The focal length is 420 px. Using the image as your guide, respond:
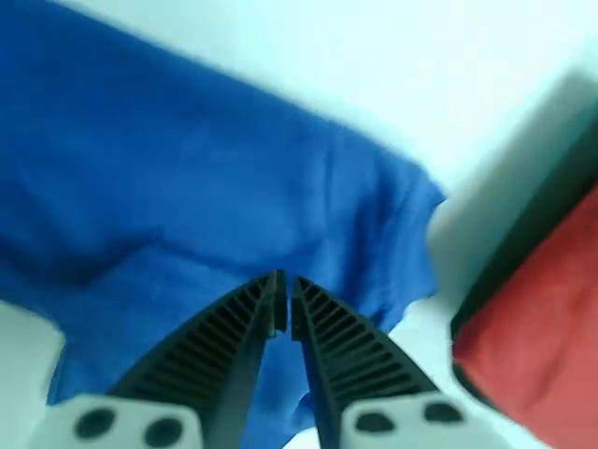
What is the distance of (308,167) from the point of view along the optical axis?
0.185m

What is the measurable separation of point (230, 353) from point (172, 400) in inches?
0.66

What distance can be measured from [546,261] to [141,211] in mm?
165

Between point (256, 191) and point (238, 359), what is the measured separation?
10.3 cm

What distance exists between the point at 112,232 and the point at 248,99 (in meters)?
0.085

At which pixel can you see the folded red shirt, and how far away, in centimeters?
(551, 327), 14.9 centimeters

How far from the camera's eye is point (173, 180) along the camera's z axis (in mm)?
185

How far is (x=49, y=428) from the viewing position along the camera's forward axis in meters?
0.069

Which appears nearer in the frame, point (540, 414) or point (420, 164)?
point (540, 414)

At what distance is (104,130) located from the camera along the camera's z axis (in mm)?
179

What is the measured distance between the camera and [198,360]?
0.093m

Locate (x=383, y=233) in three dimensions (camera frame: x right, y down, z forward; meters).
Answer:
(0.033, 0.004, 0.186)

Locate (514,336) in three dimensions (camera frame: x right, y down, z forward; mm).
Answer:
(74, 40, 151)

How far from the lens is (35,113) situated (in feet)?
0.578

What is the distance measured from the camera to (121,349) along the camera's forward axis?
201 millimetres

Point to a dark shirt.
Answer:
(528, 220)

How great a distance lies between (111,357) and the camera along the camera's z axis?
0.662ft

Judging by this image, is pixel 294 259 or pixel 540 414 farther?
pixel 294 259

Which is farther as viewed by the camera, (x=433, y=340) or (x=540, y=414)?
(x=433, y=340)
